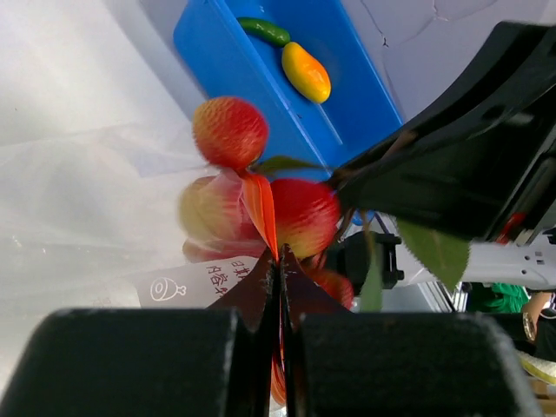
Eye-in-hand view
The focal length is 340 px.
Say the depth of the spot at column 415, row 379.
3.0 centimetres

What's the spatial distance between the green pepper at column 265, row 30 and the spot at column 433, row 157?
52.5 centimetres

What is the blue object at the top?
It is a blue plastic bin.

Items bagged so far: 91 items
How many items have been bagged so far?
So far, 91 items have been bagged.

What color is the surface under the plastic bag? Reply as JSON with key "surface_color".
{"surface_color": "white"}

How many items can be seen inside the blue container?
Two items

